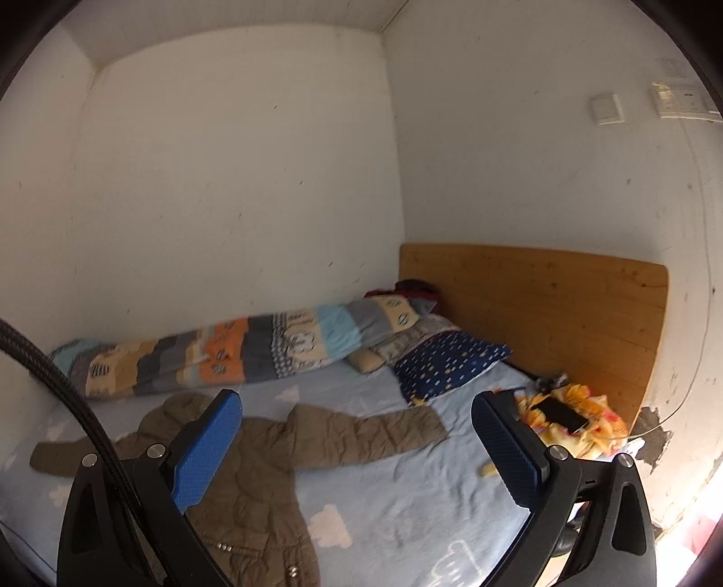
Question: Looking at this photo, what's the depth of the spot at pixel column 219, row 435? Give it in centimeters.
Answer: 8.3

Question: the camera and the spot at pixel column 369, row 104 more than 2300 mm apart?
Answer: no

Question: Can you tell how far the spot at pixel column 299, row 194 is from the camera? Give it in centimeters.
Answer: 131.8

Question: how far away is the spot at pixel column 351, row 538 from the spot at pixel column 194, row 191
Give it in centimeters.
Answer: 148.5

